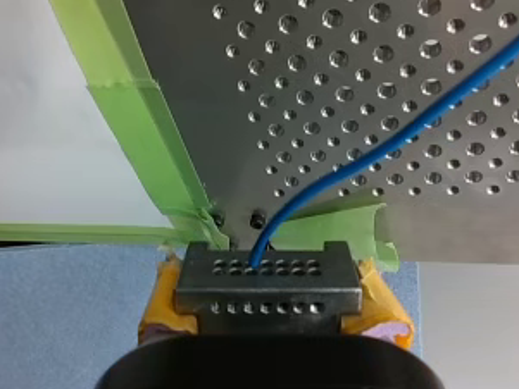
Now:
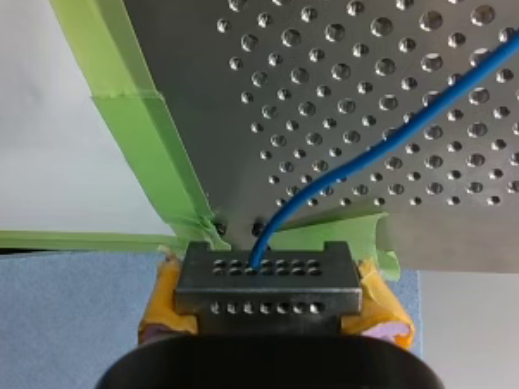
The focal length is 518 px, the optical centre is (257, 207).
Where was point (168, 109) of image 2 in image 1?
[164, 98]
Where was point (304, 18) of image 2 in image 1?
[301, 3]
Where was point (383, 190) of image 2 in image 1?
[382, 180]
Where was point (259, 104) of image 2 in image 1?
[256, 92]
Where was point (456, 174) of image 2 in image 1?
[455, 164]
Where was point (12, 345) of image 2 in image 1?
[11, 338]
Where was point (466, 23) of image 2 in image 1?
[465, 8]
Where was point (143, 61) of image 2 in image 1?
[139, 49]
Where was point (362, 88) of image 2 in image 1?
[360, 76]
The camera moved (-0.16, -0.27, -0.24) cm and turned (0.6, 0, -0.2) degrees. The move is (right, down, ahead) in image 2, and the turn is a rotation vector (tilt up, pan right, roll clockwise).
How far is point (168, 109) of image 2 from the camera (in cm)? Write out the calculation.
Match in image 1: (164, 98)
Lens distortion: small
With the camera's turn undone = (164, 98) rotated by (-0.6, 0, 0.2) degrees = (165, 103)
Shift in y = 103 − 109 = -6 px, too small to triangulate
Depth by eye ≈ 29.3 cm
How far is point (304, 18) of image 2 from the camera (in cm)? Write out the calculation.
Match in image 1: (301, 3)
Lens distortion: small
With the camera's turn undone = (301, 3) rotated by (-0.6, 0, 0.2) degrees = (302, 9)
Shift in y = 9 − 18 = -9 px, too small to triangulate
Depth by eye ≈ 23.2 cm
